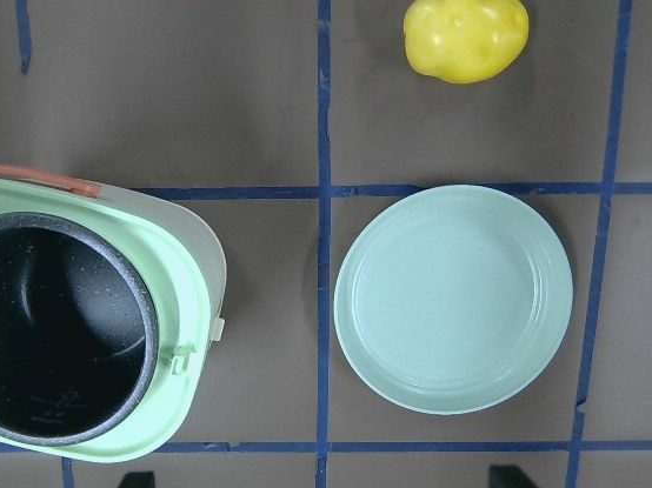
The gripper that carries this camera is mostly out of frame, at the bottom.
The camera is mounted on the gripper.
Prompt: How far are the fingers' ends from the mint-green plate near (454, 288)? Answer in cm.
Response: 35.1 centimeters

